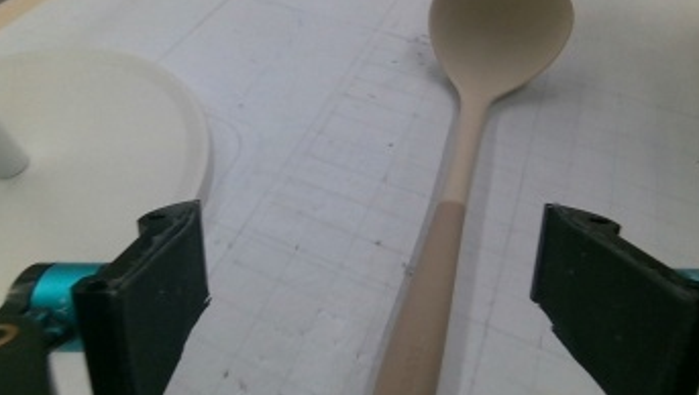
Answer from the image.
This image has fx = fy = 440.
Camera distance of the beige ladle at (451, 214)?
216 mm

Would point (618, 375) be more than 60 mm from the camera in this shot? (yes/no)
yes

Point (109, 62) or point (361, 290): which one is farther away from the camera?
point (109, 62)

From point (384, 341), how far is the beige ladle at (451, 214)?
68 mm

